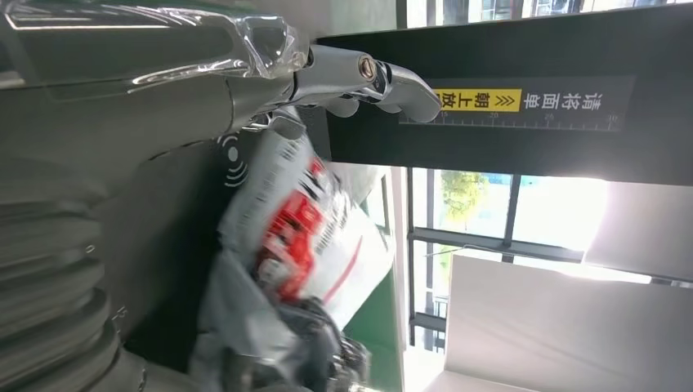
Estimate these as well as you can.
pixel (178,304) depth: 24 centimetres
